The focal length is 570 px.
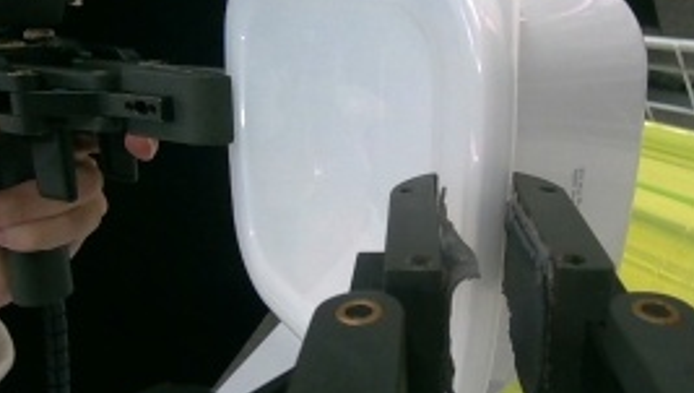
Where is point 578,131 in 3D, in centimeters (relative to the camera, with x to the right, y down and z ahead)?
(5.5, -1.5, 12.8)

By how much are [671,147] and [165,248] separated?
3.746ft

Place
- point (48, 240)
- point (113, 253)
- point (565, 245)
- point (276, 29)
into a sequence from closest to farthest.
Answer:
point (565, 245) < point (276, 29) < point (48, 240) < point (113, 253)

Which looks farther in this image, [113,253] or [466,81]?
[113,253]

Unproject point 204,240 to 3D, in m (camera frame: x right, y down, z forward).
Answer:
(-0.294, 0.093, 1.242)

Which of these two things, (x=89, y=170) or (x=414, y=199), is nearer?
(x=414, y=199)

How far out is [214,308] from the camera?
131.6 centimetres

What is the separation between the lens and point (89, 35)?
0.999m

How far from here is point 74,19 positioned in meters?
0.981

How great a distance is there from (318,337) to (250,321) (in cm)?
135.1

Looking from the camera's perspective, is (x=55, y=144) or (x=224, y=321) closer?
(x=55, y=144)

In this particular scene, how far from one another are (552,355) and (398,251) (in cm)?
2.4

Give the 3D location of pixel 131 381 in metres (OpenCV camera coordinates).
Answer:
(-0.457, 0.397, 1.291)

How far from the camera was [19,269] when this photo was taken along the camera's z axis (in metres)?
0.269

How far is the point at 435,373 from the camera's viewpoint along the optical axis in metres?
0.072

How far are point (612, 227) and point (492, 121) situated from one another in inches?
3.13

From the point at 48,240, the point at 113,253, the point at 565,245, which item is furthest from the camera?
the point at 113,253

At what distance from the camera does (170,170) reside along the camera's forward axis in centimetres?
115.9

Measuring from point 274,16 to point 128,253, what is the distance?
109.3 cm

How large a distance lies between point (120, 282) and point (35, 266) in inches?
39.00

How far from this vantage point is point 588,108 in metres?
0.127

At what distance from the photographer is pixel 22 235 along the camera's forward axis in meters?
0.257

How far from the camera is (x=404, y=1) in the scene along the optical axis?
0.114 meters
